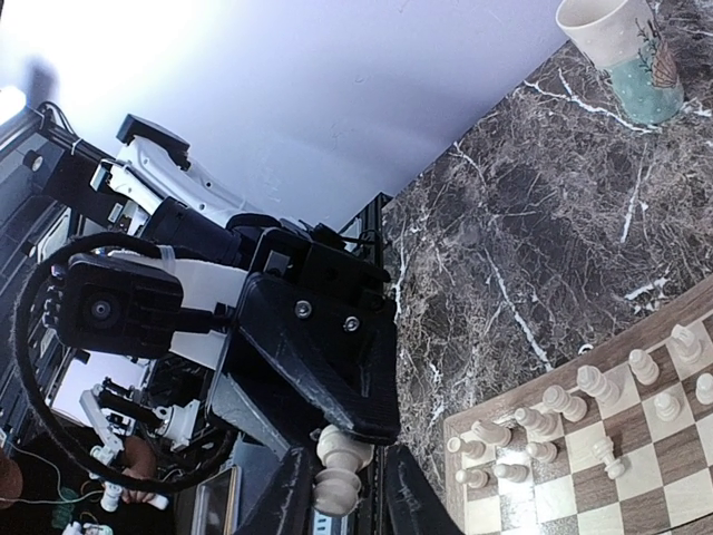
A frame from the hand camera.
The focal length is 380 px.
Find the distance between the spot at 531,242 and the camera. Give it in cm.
37.3 centimeters

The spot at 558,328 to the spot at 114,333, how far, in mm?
328 millimeters

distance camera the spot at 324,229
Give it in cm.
57.5 centimeters

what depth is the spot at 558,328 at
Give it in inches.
11.8 inches

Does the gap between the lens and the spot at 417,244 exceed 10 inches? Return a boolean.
true

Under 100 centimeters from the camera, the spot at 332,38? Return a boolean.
true

